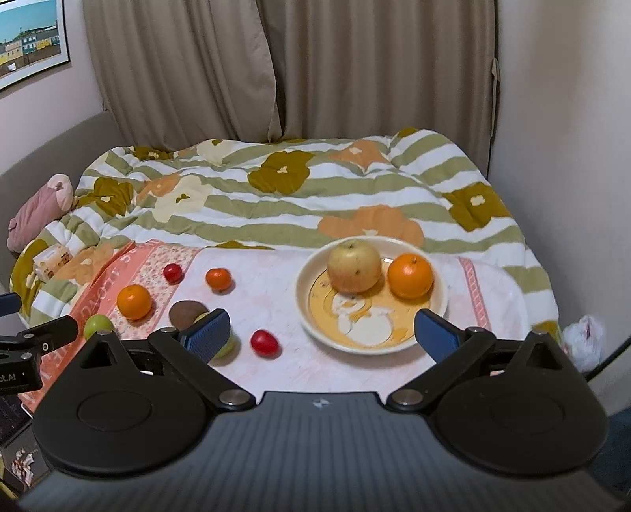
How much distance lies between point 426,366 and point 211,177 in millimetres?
1049

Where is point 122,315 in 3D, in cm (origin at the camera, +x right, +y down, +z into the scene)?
(-29.6, 10.9, 36.5)

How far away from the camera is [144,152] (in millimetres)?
1367

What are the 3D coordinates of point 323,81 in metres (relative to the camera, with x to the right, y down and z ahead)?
(0.025, -0.740, 1.196)

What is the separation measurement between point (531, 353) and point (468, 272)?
37.4 cm

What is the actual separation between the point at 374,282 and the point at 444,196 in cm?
64.2

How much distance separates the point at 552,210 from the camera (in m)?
0.76

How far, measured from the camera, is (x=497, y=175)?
120.6cm

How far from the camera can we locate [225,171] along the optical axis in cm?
114.2

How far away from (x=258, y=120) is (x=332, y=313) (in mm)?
1126

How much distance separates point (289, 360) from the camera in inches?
12.81

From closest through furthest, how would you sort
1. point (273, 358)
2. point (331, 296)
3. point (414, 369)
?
point (414, 369) < point (273, 358) < point (331, 296)

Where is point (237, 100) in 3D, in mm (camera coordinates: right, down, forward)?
(-371, -659, 1202)

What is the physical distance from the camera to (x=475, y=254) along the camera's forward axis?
0.65 meters

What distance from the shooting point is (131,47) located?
1.09m

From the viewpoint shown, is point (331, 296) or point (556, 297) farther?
point (556, 297)

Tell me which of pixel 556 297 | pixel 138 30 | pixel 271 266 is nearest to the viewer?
pixel 271 266

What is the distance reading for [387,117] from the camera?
50.97 inches

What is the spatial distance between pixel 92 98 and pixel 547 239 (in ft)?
7.78

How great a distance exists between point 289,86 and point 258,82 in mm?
148

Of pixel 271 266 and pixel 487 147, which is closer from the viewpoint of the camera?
pixel 271 266

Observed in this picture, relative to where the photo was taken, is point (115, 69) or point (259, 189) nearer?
point (259, 189)

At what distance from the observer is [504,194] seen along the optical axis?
1.14 m
